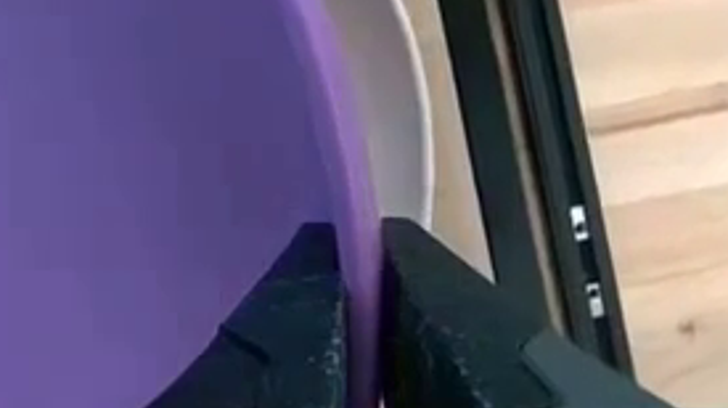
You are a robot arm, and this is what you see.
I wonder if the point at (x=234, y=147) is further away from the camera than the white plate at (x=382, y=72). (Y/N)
N
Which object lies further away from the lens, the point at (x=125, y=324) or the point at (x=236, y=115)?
point at (x=125, y=324)
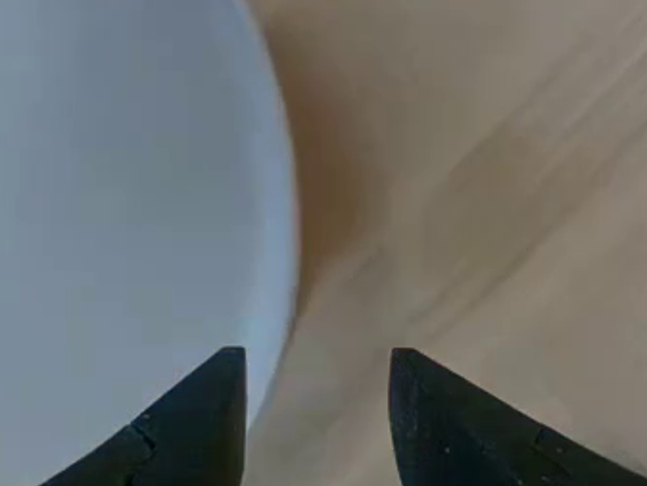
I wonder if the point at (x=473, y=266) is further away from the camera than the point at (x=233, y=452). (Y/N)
Y
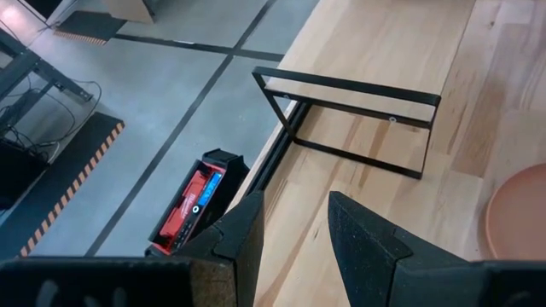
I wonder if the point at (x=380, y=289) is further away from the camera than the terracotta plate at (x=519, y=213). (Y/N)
N
